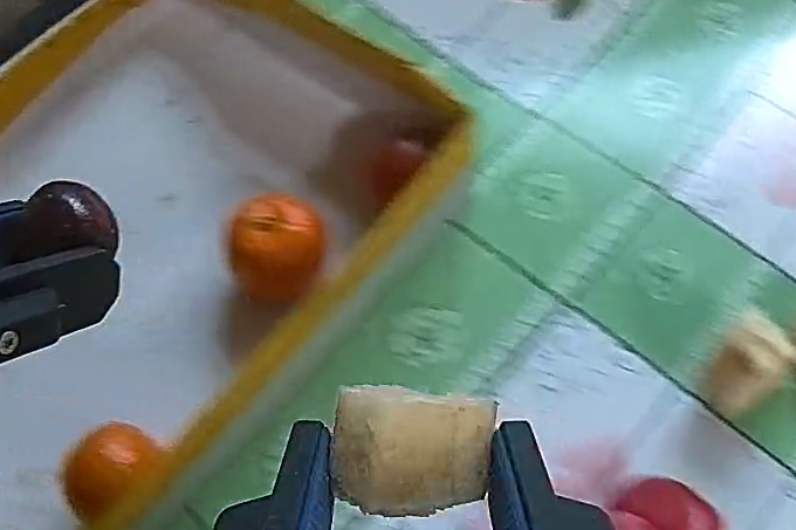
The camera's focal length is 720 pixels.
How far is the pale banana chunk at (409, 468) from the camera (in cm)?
12.0
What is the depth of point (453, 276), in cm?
24.9
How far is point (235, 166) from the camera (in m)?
0.279
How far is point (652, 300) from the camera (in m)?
0.232
